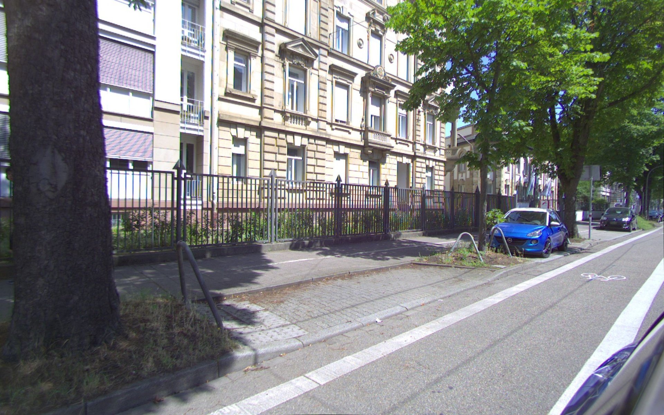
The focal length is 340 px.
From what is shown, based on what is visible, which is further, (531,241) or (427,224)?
(427,224)

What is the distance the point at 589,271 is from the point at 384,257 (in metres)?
4.88

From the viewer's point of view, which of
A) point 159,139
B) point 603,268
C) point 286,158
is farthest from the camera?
point 286,158

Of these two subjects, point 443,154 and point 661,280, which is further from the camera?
point 443,154

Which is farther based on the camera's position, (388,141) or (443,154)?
(443,154)

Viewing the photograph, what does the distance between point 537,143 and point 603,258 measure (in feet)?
31.6

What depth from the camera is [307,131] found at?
17.4 metres

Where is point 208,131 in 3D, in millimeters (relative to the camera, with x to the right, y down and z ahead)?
(-4962, -2903, 14289)

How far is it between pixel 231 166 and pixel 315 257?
8.36m

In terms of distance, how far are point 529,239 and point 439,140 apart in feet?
56.4

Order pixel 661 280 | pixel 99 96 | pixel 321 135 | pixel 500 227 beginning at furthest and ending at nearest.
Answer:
pixel 321 135 → pixel 500 227 → pixel 661 280 → pixel 99 96

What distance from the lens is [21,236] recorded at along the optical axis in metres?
2.77

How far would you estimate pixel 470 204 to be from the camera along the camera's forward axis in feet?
57.8

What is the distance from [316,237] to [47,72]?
8374mm

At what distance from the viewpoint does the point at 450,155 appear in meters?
26.9

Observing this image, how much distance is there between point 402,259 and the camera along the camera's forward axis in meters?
8.86

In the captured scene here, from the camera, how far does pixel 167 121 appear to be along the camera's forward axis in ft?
43.3

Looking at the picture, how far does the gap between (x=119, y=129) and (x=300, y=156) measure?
27.4 ft

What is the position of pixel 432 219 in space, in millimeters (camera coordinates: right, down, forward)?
(4909, 717, 16002)

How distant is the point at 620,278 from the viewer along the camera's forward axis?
723 cm

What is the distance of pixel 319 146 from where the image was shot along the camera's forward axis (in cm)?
1813

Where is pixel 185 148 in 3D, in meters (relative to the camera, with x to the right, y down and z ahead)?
(-6.90, -2.56, 16.63)

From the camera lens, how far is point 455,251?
933 centimetres
